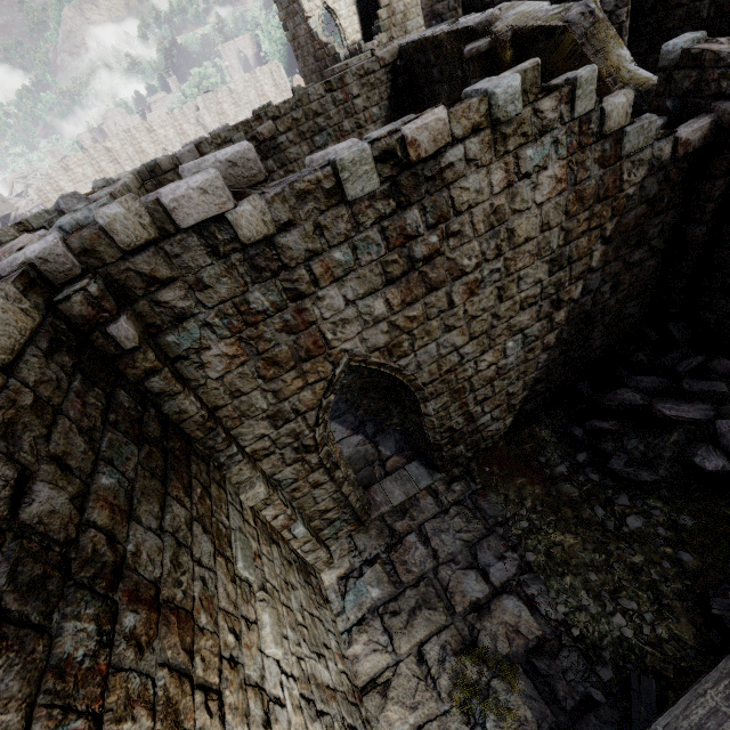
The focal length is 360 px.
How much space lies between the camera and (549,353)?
713cm

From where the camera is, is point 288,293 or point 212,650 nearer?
point 212,650

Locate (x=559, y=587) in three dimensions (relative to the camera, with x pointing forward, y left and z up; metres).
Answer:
(6.03, -3.21, -3.68)

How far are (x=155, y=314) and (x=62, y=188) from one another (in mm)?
52038

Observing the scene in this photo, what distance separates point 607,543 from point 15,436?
309 inches

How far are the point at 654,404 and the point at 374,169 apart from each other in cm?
652

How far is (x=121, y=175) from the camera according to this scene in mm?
9898

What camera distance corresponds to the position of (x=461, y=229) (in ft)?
16.0

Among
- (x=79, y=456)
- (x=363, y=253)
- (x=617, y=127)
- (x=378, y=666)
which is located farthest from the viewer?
(x=378, y=666)

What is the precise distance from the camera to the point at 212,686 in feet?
9.46

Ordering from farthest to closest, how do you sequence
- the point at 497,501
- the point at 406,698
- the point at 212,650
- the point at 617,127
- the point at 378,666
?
1. the point at 497,501
2. the point at 378,666
3. the point at 406,698
4. the point at 617,127
5. the point at 212,650

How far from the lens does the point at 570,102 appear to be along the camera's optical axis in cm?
458

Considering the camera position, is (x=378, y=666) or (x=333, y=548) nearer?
(x=378, y=666)

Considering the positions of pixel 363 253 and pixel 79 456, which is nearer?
pixel 79 456

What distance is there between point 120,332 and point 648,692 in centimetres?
776

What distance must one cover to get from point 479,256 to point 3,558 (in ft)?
17.9

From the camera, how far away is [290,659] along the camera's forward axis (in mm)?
4363

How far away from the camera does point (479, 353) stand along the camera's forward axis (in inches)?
250

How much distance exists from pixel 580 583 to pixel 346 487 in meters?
4.15

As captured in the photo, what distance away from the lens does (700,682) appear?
4434 mm

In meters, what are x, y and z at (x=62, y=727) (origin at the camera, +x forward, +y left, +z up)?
(1.79, 1.48, -1.77)

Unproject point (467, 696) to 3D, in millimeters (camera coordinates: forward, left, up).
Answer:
(5402, -1511, -4904)

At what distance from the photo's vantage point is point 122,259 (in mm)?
3660
